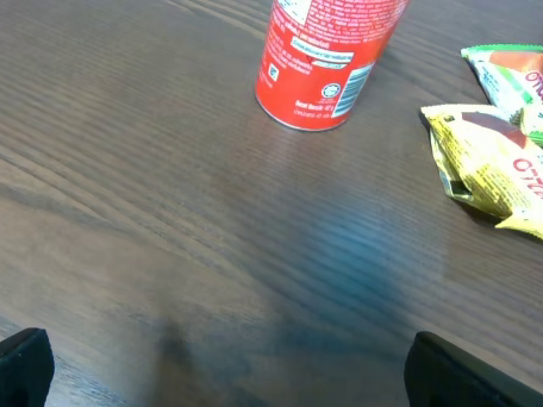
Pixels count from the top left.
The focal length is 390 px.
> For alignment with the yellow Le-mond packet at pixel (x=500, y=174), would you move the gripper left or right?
For the yellow Le-mond packet at pixel (x=500, y=174), it's right.
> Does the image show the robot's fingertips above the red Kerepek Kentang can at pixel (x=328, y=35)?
Nope.
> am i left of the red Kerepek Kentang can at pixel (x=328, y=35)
yep
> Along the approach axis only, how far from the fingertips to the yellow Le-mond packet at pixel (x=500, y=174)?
Roughly 12.6 centimeters.
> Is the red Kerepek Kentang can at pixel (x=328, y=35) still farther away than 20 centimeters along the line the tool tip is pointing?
nope
